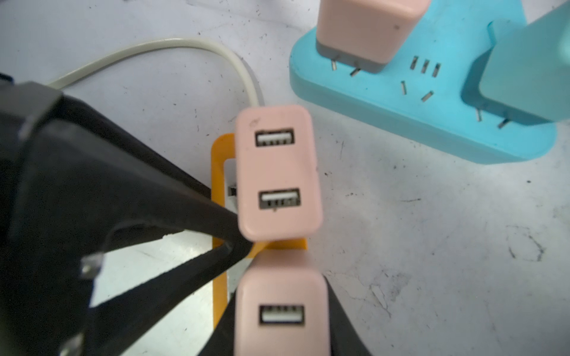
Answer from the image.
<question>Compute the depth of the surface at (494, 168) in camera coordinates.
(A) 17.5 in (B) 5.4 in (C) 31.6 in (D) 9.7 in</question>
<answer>B</answer>
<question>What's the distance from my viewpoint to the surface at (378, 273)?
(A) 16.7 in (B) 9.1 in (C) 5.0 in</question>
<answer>C</answer>
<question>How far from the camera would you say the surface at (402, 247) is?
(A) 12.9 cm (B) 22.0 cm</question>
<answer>A</answer>
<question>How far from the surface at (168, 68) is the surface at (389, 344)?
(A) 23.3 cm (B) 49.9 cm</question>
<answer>A</answer>
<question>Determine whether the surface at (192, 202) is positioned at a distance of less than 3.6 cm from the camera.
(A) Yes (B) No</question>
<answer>B</answer>
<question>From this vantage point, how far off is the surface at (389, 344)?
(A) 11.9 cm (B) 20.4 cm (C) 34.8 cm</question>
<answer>A</answer>
